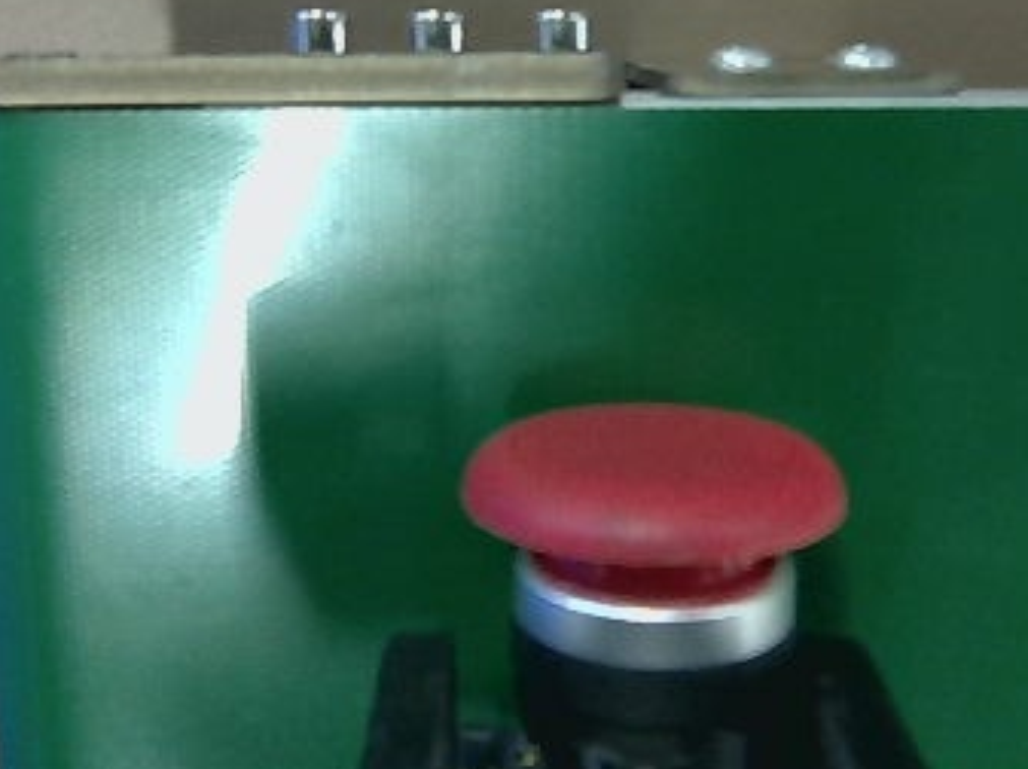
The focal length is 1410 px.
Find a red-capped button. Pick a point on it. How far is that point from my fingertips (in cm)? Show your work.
Where the fingertips would meet: pixel (645, 717), depth ≈ 16.0 cm
Red-capped button: pixel (611, 480), depth ≈ 14.2 cm
Ahead = object depth - fingertip depth = 14.2 - 16.0 = -1.8 cm
Right of the fingertips ≈ -0.5 cm
Down from the fingertips ≈ -3.0 cm
Distance = √(ahead² + right² + down²) = √((-1.8)² + (-0.5)² + (-3.0)²) = 3.5 cm
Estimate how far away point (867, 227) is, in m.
0.164
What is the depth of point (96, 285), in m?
0.165
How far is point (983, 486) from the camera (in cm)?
16.8
